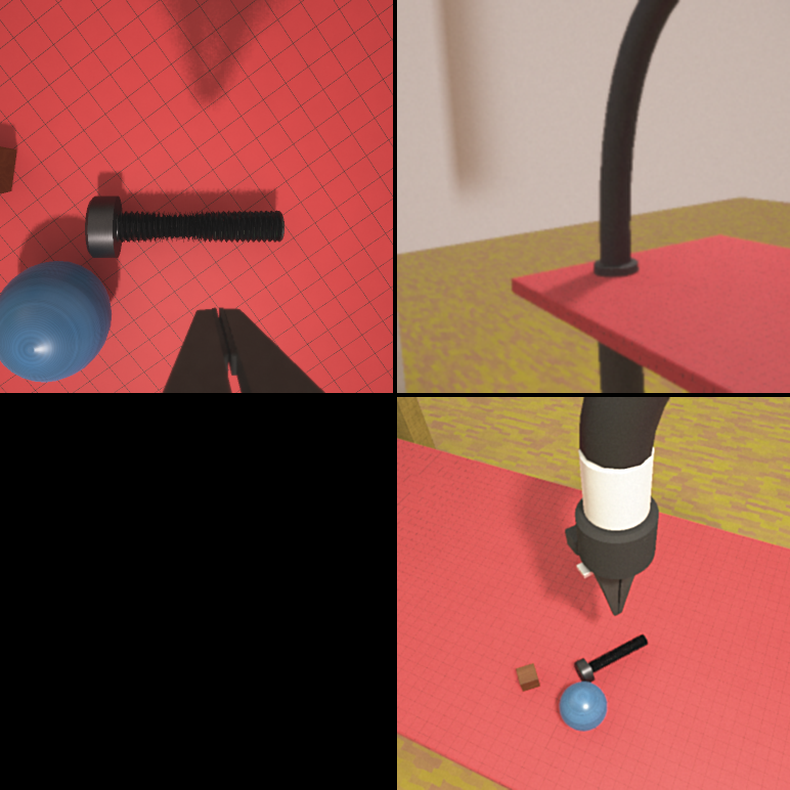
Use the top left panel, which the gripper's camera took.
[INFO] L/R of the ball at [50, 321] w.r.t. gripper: left
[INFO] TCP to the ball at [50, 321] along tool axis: 0.071 m
